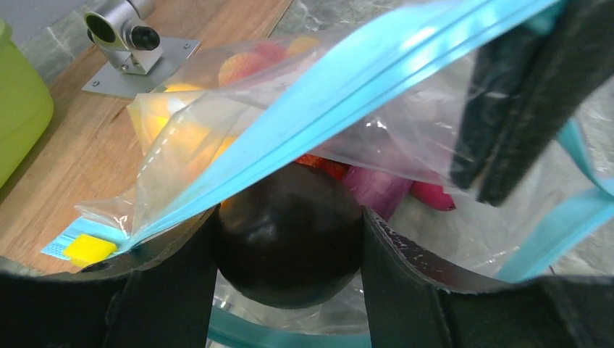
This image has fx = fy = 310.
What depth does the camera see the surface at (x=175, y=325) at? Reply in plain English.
I'd say 8.8 cm.
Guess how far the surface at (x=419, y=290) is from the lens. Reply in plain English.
Around 6.9 cm.
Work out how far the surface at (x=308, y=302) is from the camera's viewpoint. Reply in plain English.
I'd say 12.0 cm.
